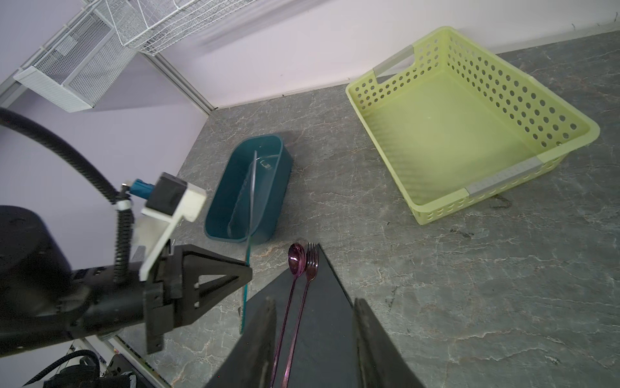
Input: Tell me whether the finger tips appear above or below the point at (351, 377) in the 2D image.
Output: The finger tips appear above the point at (351, 377) in the 2D image.
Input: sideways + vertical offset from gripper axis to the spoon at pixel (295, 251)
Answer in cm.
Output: Move 2.8cm to the left and 18.9cm down.
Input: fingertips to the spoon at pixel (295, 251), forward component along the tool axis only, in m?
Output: I'd say 0.244m.
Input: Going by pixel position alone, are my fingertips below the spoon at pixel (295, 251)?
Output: Yes.
